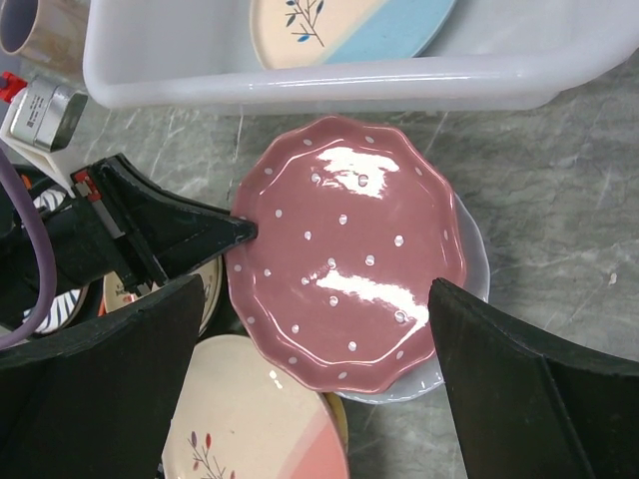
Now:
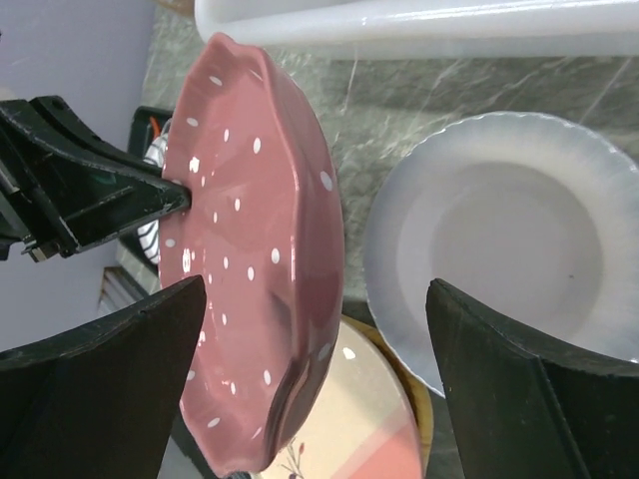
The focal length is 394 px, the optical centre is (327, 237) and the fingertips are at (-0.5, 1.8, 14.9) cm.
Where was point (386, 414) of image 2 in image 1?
[310, 416]
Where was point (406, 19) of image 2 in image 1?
[285, 85]
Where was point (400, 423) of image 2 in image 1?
[322, 427]
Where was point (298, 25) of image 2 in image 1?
[192, 88]
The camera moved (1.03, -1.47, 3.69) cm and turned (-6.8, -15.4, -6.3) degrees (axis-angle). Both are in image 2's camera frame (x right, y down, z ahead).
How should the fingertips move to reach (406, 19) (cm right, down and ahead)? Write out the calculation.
Match in image 1: (285, 85)
Lens distortion: small
Without the rotation = (285, 85) rotated by (6.8, 15.4, 6.3) degrees = (413, 28)
Disparity in y = 28 - 19 = 9 px, too small to triangulate
Depth ≈ 17.9 cm
Right of the camera = (x - centre x) * depth / focal length = (406 - 327) * 17.9 / 394 = 3.6 cm
Down from the camera = (y - centre y) * depth / focal length = (19 - 237) * 17.9 / 394 = -9.9 cm
From the fingertips = (right, down, depth) - fingertips = (3.6, -9.9, 17.9) - (-0.5, 1.8, 14.9) = (4.1, -11.7, 3.0) cm
Between the fingers? no
